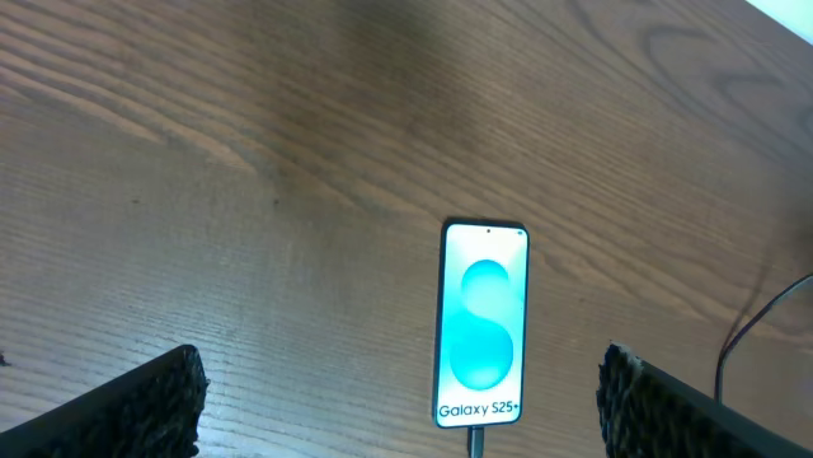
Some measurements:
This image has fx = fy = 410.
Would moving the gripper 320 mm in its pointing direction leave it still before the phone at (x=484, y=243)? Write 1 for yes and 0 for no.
0
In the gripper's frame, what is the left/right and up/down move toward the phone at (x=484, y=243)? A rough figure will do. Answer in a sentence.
The sideways and vertical offset from the gripper's axis to the phone at (x=484, y=243) is 59 mm right and 80 mm down.
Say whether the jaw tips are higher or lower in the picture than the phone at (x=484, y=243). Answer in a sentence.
In the picture, the jaw tips appear lower than the phone at (x=484, y=243).
